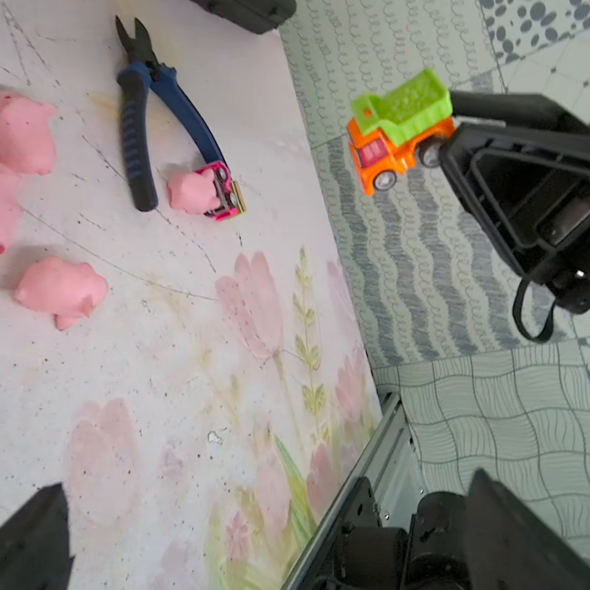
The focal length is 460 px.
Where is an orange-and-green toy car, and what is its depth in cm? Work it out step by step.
Pixel: (401, 124)
Edges: (351, 151), (451, 111)
Apparent size = √((451 - 351)² + (151 - 111)²) = 108 px
Physical size ≈ 4.4 cm
Distance = focal length × physical size / apparent size = 460 × 4.4 / 108 = 18.7 cm
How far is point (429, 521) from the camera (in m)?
0.41
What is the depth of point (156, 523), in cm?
29.6
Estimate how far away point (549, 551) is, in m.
0.07
